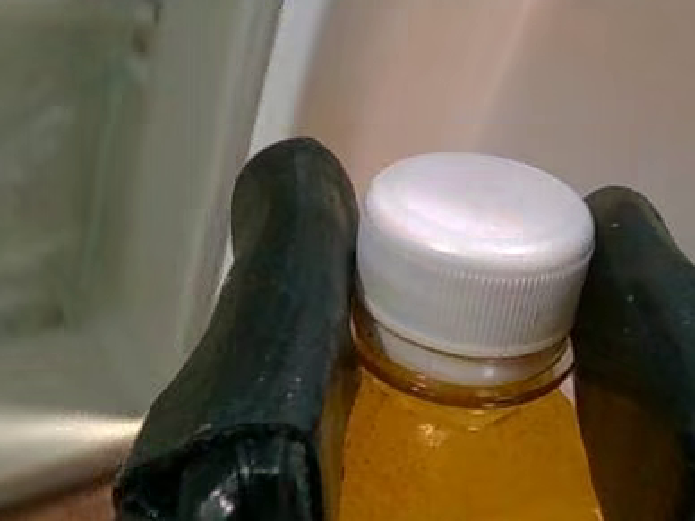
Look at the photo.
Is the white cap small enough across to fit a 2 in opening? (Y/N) Y.
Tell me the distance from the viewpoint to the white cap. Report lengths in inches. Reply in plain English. Close to 3.0 in.
